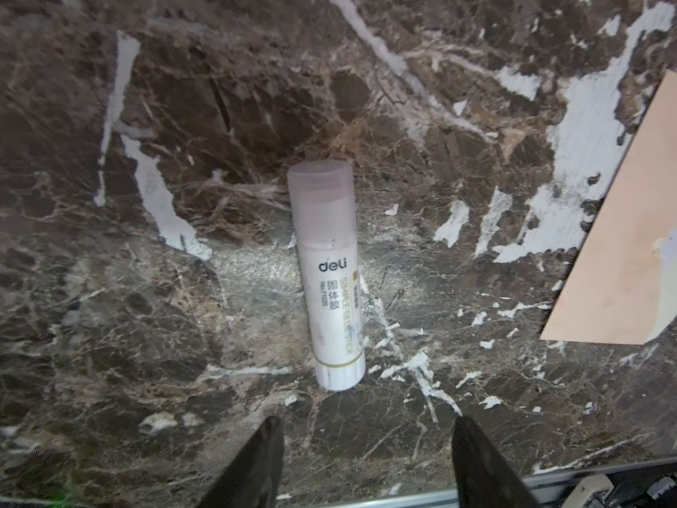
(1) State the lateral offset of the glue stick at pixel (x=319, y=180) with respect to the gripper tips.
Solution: 1.5 centimetres to the left
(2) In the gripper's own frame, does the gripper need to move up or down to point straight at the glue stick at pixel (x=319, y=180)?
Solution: up
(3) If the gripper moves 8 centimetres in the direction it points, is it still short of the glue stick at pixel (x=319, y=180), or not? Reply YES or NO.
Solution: NO
